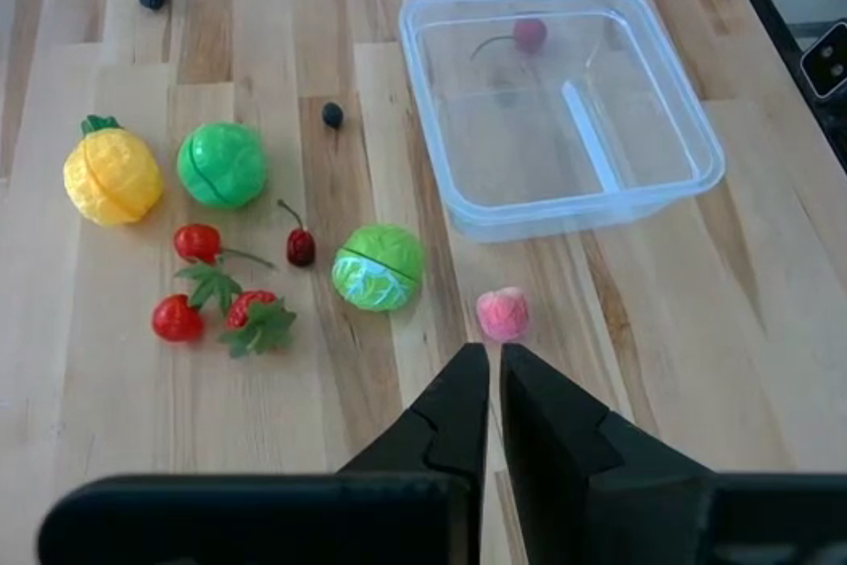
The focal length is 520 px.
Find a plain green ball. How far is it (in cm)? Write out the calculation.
Position in the image: (223, 164)
Opposite edges: (222, 123), (222, 206)
Apparent size = 206 - 123 = 83 px
Real size: about 4.9 cm
Distance from the camera = focal length * real size / apparent size = 520 * 4.9 / 83 = 30.7 cm
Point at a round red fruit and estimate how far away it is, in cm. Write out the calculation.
Position in the image: (177, 322)
Opposite edges: (165, 298), (186, 341)
Apparent size = sqrt((186 - 165)^2 + (341 - 298)^2) = 48 px
Real size: about 2.7 cm
Distance from the camera = focal length * real size / apparent size = 520 * 2.7 / 48 = 29.2 cm
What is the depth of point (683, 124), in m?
0.314
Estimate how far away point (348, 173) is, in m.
0.349
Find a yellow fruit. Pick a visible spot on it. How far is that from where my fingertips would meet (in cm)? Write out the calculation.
Where the fingertips would meet: at (503, 371), depth: about 11.0 cm
Yellow fruit: at (113, 173), depth: about 28.9 cm
Forward = object depth - fingertip depth = 28.9 - 11.0 = 17.9 cm
Right of the fingertips: about -20.1 cm
Down from the fingertips: about -7.9 cm
Distance = sqrt(forward^2 + right^2 + down^2) = sqrt(17.9^2 + (-20.1)^2 + (-7.9)^2) = 28.1 cm
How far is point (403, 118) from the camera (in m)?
0.372
